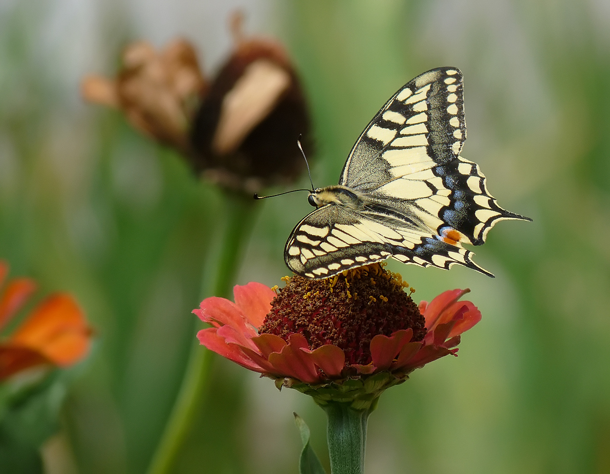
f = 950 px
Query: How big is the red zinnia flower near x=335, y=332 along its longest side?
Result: My estimate is 5.1 centimetres.
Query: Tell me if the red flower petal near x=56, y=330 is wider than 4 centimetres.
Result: nope
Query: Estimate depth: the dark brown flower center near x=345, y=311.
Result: Maybe 17.2 centimetres.
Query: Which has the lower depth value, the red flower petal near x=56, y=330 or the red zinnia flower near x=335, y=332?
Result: That would be the red zinnia flower.
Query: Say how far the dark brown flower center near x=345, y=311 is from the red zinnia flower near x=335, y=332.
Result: 0.5 centimetres
